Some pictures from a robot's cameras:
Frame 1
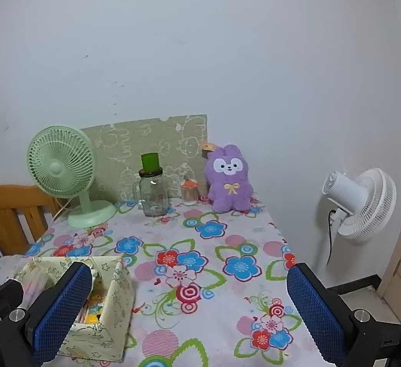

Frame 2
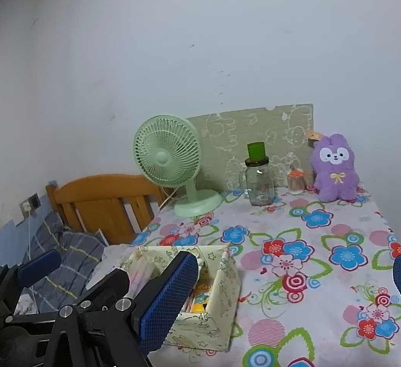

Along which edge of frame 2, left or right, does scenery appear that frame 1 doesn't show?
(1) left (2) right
1
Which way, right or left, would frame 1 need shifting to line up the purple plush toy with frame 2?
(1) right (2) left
1
